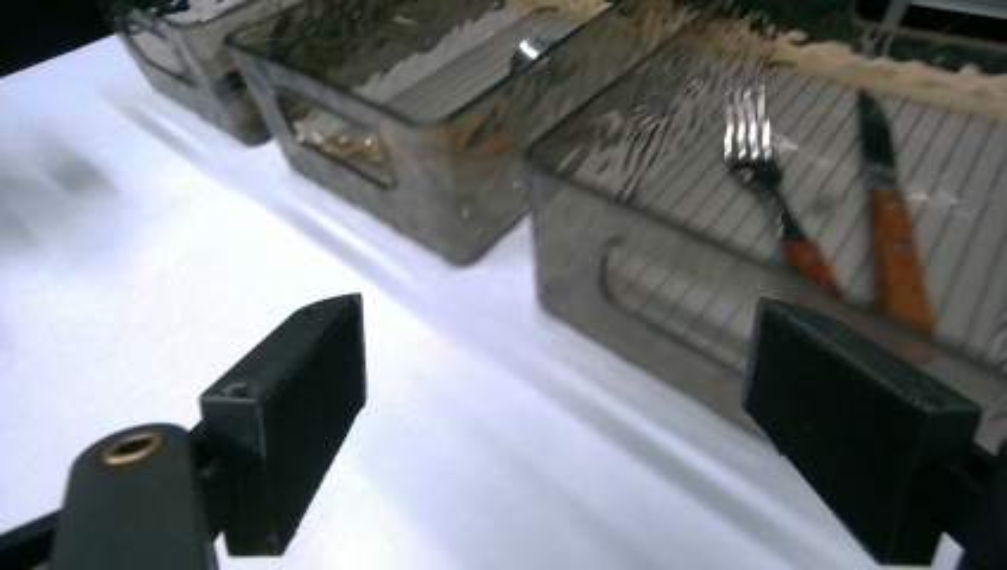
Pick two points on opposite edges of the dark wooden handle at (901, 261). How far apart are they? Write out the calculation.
Physical span ≈ 1.8 cm
Edge pixels: (877, 266), (917, 258)
Apparent span = sqrt((917 - 877)^2 + (266 - 258)^2) = 41 px
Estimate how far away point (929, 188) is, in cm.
24.4
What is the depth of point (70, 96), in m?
0.406
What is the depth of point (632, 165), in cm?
23.4
